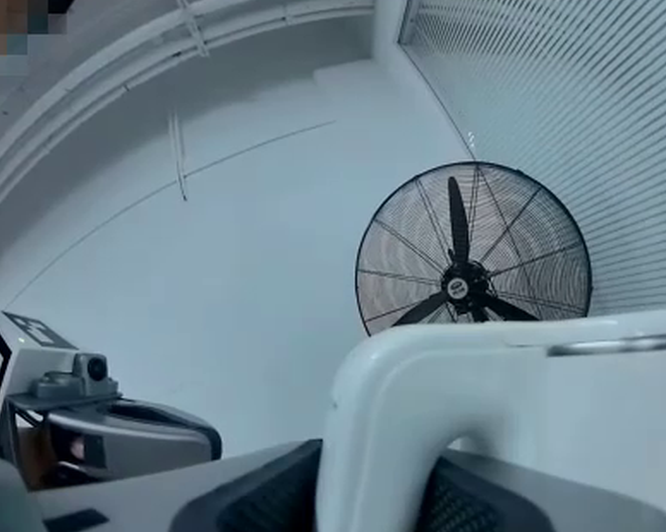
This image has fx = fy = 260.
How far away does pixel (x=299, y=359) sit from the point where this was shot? Approximately 108cm.
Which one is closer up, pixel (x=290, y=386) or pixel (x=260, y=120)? Closer: pixel (x=290, y=386)
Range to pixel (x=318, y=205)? Looks like 124cm.
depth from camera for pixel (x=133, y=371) Pixel (x=133, y=371) sits about 113cm away.
